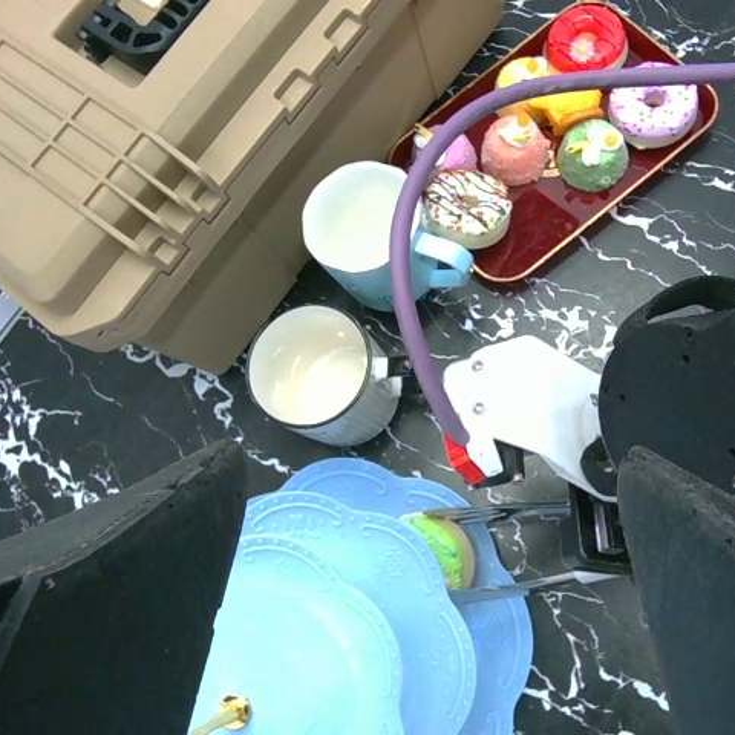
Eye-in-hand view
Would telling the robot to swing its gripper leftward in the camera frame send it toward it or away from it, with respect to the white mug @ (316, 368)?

Toward it.

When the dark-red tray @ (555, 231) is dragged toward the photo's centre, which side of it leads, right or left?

Left.

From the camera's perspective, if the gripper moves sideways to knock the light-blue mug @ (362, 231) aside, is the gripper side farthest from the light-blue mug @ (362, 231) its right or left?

Right.

